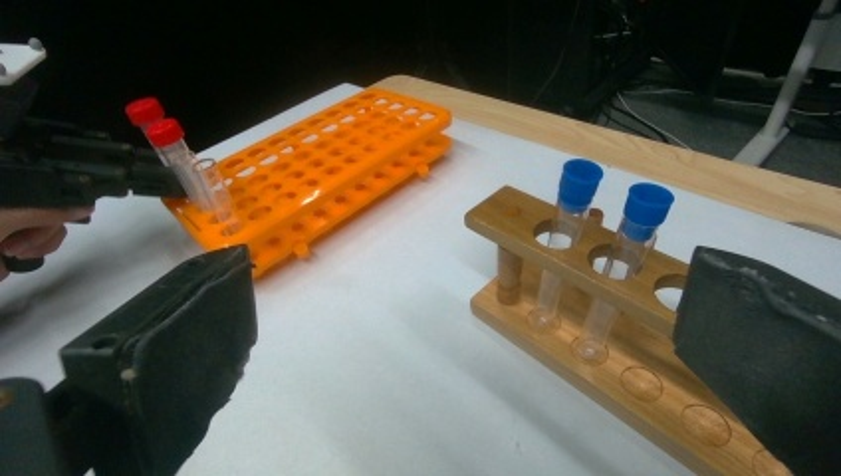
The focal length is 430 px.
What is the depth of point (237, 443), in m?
0.239
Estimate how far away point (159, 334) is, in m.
0.061
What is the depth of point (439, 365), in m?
0.259
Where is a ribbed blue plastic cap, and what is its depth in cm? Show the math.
Position in the image: (582, 173)
Endpoints: (565, 210), (587, 161)
Apparent size = √((587 − 565)² + (210 − 161)²) = 54 px
Physical size ≈ 2.2 cm
Distance = focal length × physical size / apparent size = 430 × 2.2 / 54 = 17.5 cm
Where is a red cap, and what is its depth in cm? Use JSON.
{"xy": [165, 133], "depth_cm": 28.5}
